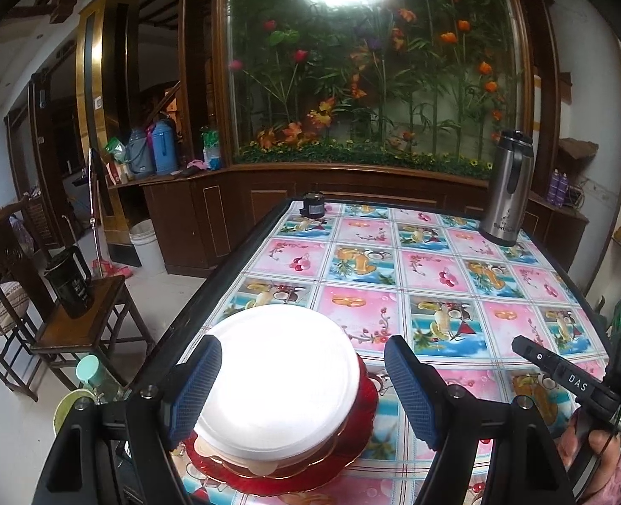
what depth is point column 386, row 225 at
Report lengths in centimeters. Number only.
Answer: 64.2
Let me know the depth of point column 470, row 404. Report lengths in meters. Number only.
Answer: 0.059
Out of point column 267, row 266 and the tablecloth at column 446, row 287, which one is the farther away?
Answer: point column 267, row 266
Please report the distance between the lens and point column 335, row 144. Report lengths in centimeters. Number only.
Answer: 135.6
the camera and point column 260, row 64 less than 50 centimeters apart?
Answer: nope
